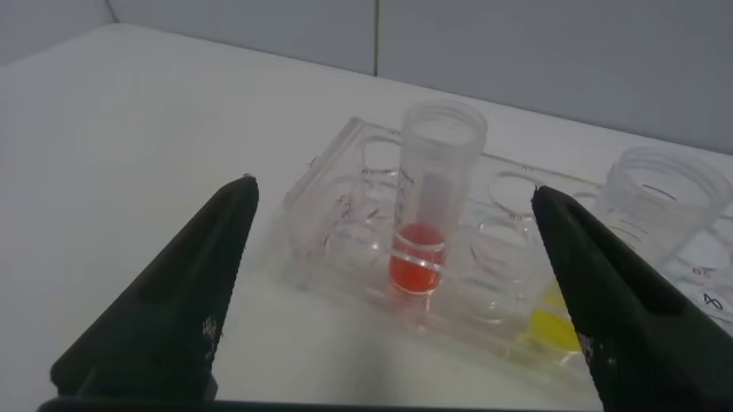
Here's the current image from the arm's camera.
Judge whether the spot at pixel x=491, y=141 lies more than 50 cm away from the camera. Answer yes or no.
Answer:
No.
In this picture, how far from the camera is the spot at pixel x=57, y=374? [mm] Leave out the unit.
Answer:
61
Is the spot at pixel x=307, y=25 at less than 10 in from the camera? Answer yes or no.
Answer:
No.
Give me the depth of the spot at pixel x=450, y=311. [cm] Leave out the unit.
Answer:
21.0
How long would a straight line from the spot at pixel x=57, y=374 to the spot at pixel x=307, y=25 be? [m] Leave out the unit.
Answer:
0.397
